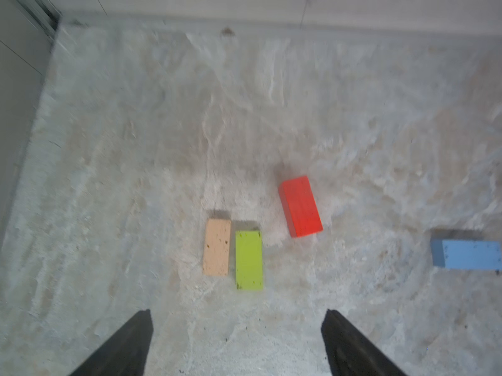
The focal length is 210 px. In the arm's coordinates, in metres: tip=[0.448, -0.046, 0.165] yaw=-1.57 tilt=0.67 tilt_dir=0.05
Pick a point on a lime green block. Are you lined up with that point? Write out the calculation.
Lime green block: at (249, 263)
Spot straight below the gripper: (238, 277)
Offset right in the image ≈ 0.012 m
Offset up in the image ≈ 0.015 m
Image right, in the arm's axes = (cos(yaw), sin(yaw)) = (cos(-1.57), sin(-1.57)) = (0.001, -1.000)
Image up, in the arm's axes = (-sin(yaw), cos(yaw)) = (1.000, 0.001)
Move = offset right × image right + offset up × image up = 0.012 × (0.001, -1.000) + 0.015 × (1.000, 0.001) = (0.015, -0.012) m
New position = tip + move = (0.448, -0.046) + (0.015, -0.012) = (0.463, -0.058) m
Length of the move = √(0.015² + (-0.012)²) = 0.019 m
Lined up (within 0.02 m)? 0.019 < 0.02, so yes
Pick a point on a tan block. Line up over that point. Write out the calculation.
Tan block: at (216, 256)
Spot straight below the gripper: (238, 277)
Offset right in the image ≈ -0.026 m
Offset up in the image ≈ 0.021 m
Image right, in the arm's axes = (cos(yaw), sin(yaw)) = (cos(-1.57), sin(-1.57)) = (0.001, -1.000)
Image up, in the arm's axes = (-sin(yaw), cos(yaw)) = (1.000, 0.001)
Move = offset right × image right + offset up × image up = -0.026 × (0.001, -1.000) + 0.021 × (1.000, 0.001) = (0.021, 0.026) m
New position = tip + move = (0.448, -0.046) + (0.021, 0.026) = (0.469, -0.020) m
Length of the move = √(0.021² + 0.026²) = 0.033 m
Lined up before the move (within 0.02 m)? 0.033 ≥ 0.02, so no
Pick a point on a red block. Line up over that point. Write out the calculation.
Red block: at (297, 200)
Spot straight below the gripper: (238, 277)
Offset right in the image ≈ 0.065 m
Offset up in the image ≈ 0.078 m
Image right, in the arm's axes = (cos(yaw), sin(yaw)) = (cos(-1.57), sin(-1.57)) = (0.001, -1.000)
Image up, in the arm's axes = (-sin(yaw), cos(yaw)) = (1.000, 0.001)
Move = offset right × image right + offset up × image up = 0.065 × (0.001, -1.000) + 0.078 × (1.000, 0.001) = (0.078, -0.065) m
New position = tip + move = (0.448, -0.046) + (0.078, -0.065) = (0.526, -0.111) m
Length of the move = √(0.078² + (-0.065)²) = 0.102 m
Lined up before the move (within 0.02 m)? 0.102 ≥ 0.02, so no
